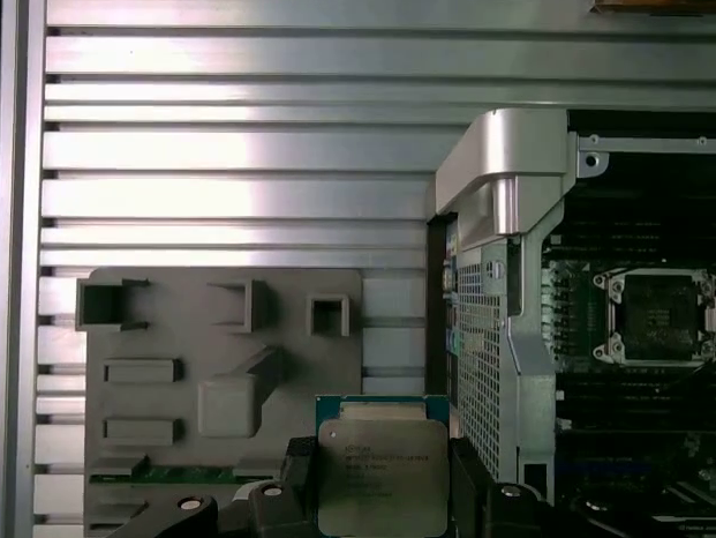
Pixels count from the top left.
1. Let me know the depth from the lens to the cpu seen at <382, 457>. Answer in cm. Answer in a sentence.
The camera sees the cpu seen at <382, 457> at a depth of 14.7 centimetres.
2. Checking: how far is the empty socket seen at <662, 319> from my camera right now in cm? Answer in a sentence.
The z-distance from the camera to the empty socket seen at <662, 319> is 35.1 centimetres.
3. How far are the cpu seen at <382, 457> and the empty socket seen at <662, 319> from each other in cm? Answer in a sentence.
As the crow flies, the cpu seen at <382, 457> to the empty socket seen at <662, 319> is 30.6 centimetres.
